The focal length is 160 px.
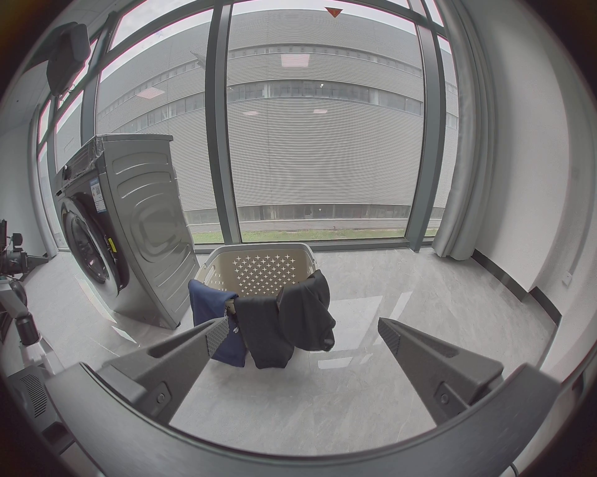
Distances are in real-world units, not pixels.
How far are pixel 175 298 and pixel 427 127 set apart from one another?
74.99 inches

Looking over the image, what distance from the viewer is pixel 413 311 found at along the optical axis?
2.227 feet

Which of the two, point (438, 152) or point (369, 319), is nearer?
point (369, 319)

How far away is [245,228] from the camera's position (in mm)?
1216

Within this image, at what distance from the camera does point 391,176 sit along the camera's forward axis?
3.512ft

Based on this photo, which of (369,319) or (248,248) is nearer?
(248,248)

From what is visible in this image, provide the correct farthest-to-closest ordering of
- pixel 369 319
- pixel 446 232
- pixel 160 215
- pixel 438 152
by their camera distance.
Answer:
pixel 446 232
pixel 438 152
pixel 369 319
pixel 160 215

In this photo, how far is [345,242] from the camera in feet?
4.12

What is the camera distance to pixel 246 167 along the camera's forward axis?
1009 millimetres

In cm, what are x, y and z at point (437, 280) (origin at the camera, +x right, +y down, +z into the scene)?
(93.3, 28.4, 86.1)

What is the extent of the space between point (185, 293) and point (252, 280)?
15.28 inches

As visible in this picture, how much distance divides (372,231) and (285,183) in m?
0.81

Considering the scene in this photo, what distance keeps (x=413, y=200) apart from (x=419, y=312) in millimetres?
911

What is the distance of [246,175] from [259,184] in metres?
0.11

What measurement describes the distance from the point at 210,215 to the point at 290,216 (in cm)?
61.1

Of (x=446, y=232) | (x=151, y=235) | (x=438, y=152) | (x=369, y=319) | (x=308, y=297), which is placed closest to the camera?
(x=308, y=297)

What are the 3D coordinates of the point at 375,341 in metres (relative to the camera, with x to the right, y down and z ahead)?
(0.324, 0.437, 0.572)

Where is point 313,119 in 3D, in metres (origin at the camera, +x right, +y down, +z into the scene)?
(0.091, -0.756, 0.885)

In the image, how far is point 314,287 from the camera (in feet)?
1.33

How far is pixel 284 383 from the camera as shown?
0.44 meters

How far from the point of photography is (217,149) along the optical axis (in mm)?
800

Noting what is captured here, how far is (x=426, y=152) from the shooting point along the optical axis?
923 millimetres

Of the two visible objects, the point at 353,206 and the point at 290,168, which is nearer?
the point at 290,168
